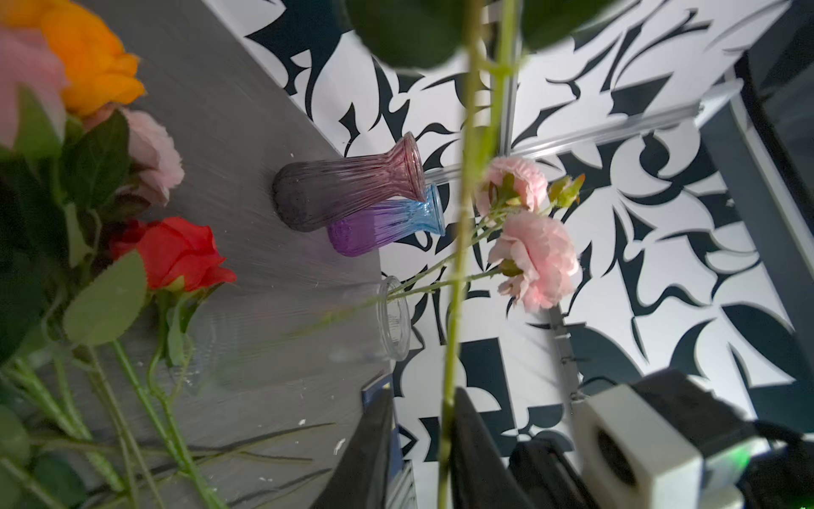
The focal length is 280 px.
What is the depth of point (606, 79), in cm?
64.8
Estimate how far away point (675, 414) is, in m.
0.100
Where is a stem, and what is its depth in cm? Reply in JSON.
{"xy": [108, 395], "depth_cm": 18.6}
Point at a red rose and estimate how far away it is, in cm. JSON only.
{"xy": [176, 246], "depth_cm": 21.8}
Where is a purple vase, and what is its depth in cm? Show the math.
Pixel: (391, 219)
Edge pixels: (328, 236), (442, 208)
Size in the image = √((442 − 328)² + (236 − 208)²) = 117 px
Real size ≈ 23.0 cm
Distance from the camera = focal length × real size ÷ size in the image = 280 × 23.0 ÷ 117 = 55.0 cm
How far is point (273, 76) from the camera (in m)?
0.511
